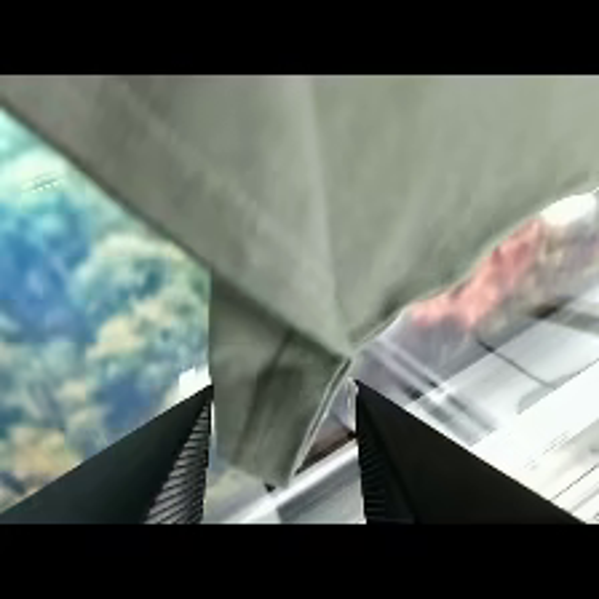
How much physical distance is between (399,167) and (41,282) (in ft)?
0.36

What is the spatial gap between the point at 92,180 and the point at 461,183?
122 millimetres

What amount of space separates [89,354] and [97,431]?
0.03 m

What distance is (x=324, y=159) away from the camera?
18.1 cm

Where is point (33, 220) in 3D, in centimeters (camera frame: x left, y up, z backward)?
(5.8, 2.1, -15.1)

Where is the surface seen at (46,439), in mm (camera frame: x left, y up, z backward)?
(66, -37, -181)

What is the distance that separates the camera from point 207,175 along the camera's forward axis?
16.1cm

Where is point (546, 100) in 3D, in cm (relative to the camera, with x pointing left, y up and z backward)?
(-8.9, 7.0, -21.4)

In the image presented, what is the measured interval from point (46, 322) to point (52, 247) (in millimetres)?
21

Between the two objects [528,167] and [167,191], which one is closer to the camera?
[167,191]

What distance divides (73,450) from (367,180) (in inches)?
4.65

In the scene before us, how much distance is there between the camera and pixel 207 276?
182 mm

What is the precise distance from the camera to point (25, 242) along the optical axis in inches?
5.99

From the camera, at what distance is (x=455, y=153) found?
20.6 centimetres

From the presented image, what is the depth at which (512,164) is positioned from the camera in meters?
0.22

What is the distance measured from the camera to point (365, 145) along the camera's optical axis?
187 millimetres

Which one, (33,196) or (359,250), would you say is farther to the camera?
(359,250)

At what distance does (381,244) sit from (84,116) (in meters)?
0.10

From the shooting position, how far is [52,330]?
0.17 m

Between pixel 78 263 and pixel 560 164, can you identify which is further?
pixel 560 164

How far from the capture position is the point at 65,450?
186 mm
